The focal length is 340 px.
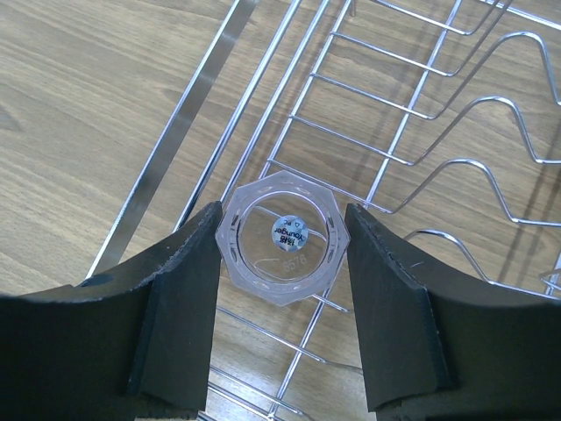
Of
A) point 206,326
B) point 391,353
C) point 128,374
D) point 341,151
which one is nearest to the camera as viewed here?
point 128,374

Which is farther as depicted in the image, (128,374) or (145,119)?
(145,119)

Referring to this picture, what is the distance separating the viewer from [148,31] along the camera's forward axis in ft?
0.94

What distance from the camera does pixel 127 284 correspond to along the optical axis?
0.236ft

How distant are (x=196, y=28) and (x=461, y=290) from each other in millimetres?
294

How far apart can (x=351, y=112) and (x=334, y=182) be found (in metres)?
0.06

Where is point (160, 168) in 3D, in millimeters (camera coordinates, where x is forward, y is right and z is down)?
(245, -89, -31)

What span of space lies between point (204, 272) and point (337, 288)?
0.397 feet

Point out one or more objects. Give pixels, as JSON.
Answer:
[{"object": "rack wires", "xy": [412, 114]}, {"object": "clear glass", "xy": [280, 235]}]

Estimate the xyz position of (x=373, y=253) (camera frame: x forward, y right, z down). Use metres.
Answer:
(0.103, 0.027, 0.012)

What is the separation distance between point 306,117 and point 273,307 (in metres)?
0.14

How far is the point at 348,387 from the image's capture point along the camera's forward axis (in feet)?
0.65

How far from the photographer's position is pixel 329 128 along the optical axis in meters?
0.25

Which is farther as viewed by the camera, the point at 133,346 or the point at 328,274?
the point at 328,274

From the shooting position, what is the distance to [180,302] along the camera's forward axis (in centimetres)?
9.0

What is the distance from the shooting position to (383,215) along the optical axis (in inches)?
8.99

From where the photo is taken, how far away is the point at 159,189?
0.791ft

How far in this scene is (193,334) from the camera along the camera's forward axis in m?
0.10
